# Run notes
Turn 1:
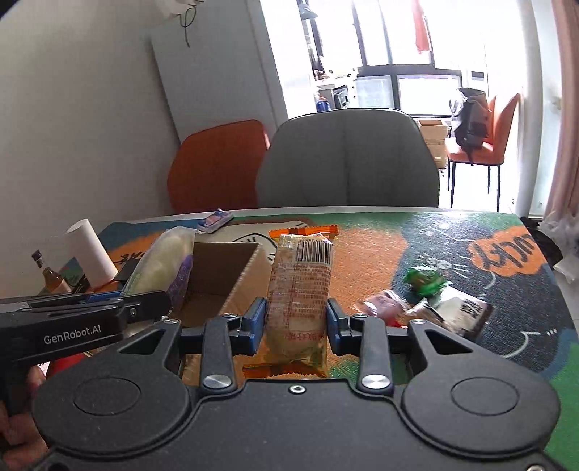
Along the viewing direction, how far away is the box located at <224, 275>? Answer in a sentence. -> Measured from the camera, the box located at <224, 275> is 34.7 centimeters away.
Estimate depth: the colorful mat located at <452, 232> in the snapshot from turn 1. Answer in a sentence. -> The colorful mat located at <452, 232> in the snapshot from turn 1 has a depth from the camera of 40.3 centimeters.
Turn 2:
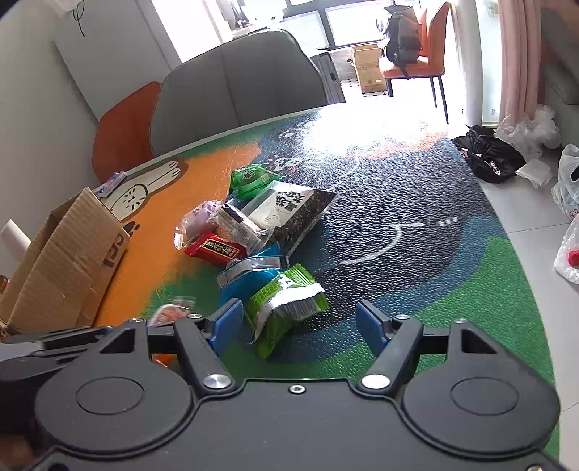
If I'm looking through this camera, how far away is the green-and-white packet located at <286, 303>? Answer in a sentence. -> Measured from the camera, the green-and-white packet located at <286, 303> is 16.3 centimeters away.
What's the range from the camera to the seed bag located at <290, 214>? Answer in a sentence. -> The seed bag located at <290, 214> is at a depth of 21.3 centimeters.
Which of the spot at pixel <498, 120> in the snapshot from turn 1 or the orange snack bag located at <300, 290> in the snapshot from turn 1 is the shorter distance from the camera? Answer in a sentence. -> Weighing the spot at pixel <498, 120> in the snapshot from turn 1 against the orange snack bag located at <300, 290> in the snapshot from turn 1 for camera distance, the nearer is the orange snack bag located at <300, 290> in the snapshot from turn 1.
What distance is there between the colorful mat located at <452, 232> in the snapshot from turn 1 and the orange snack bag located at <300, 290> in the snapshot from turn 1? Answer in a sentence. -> Measured in 3D, the distance from the colorful mat located at <452, 232> in the snapshot from turn 1 to the orange snack bag located at <300, 290> in the snapshot from turn 1 is 37.5 centimeters.
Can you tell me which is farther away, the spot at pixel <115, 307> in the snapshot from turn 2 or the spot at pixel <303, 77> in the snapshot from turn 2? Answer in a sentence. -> Given the spot at pixel <115, 307> in the snapshot from turn 2 and the spot at pixel <303, 77> in the snapshot from turn 2, the farther one from the lens is the spot at pixel <303, 77> in the snapshot from turn 2.
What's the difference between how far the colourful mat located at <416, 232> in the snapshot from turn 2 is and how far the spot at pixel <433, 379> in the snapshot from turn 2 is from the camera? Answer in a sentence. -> The front-to-back separation from the spot at pixel <433, 379> in the snapshot from turn 2 back to the colourful mat located at <416, 232> in the snapshot from turn 2 is 14.6 centimeters.
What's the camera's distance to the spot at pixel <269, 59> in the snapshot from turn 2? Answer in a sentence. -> Seen from the camera, the spot at pixel <269, 59> in the snapshot from turn 2 lies at a depth of 50.9 centimeters.
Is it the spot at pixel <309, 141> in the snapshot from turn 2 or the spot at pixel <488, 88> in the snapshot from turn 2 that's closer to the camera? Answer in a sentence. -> Depth-wise, of the spot at pixel <309, 141> in the snapshot from turn 2 and the spot at pixel <488, 88> in the snapshot from turn 2, the nearer is the spot at pixel <309, 141> in the snapshot from turn 2.
